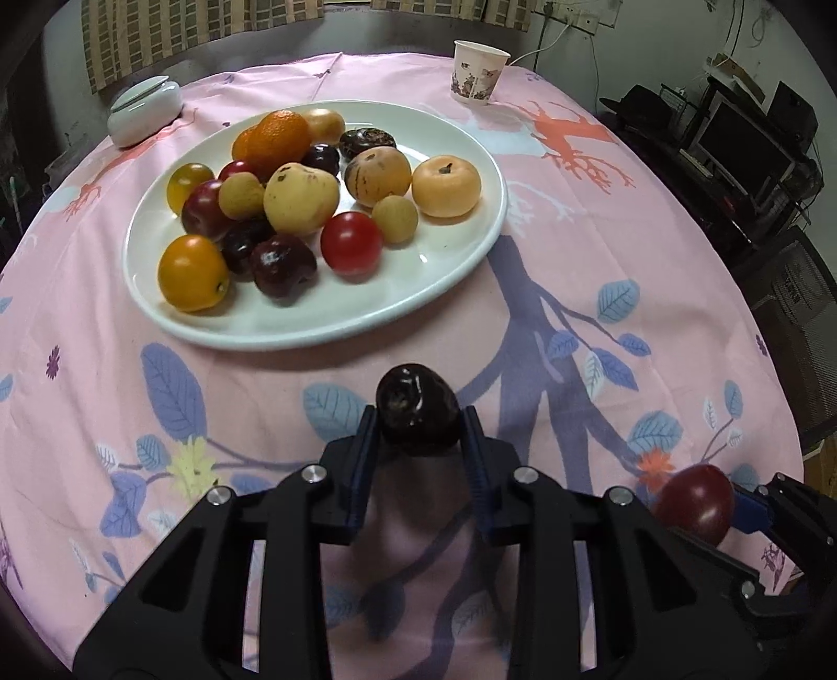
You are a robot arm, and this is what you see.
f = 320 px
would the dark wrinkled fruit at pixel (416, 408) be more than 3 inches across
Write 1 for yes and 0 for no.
0

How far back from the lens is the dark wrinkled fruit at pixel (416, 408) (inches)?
4.2 inches

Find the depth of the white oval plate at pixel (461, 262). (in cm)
14.0 centimetres

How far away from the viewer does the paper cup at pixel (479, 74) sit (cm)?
29.5 centimetres

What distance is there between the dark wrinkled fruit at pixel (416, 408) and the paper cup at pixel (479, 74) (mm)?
398 millimetres

